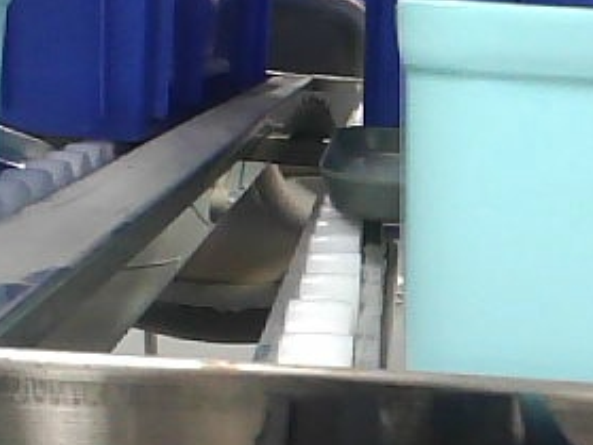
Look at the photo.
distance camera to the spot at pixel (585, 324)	0.280 metres.
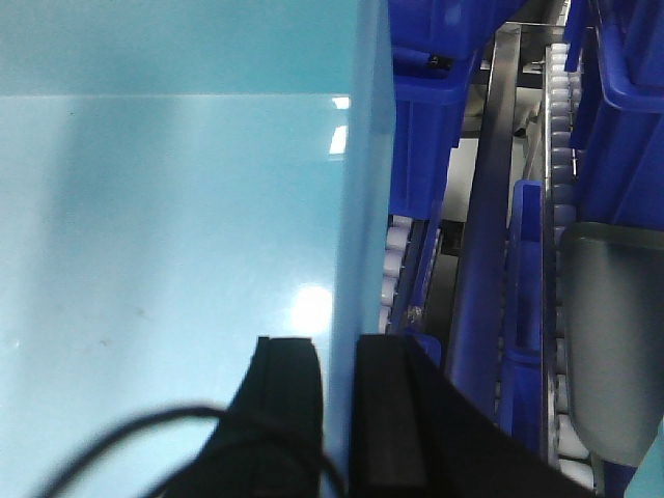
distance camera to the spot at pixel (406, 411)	0.092 metres.
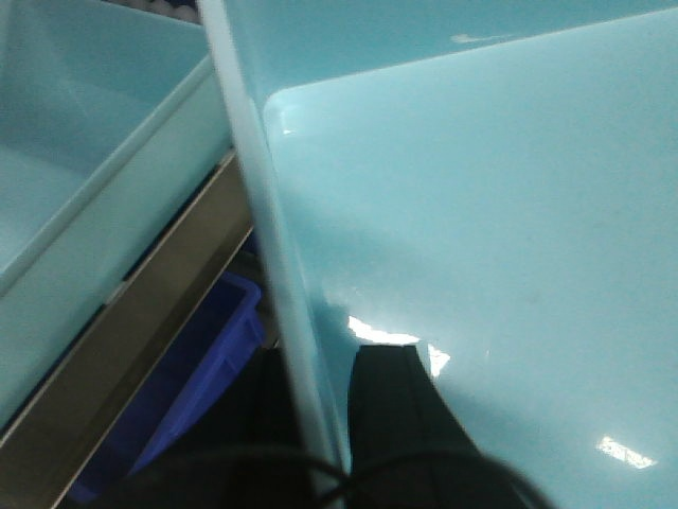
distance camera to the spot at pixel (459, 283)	0.167 metres.
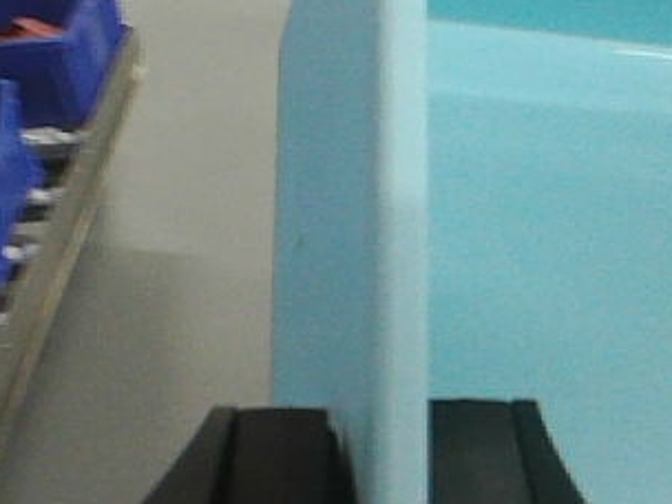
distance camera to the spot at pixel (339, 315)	0.135 metres.
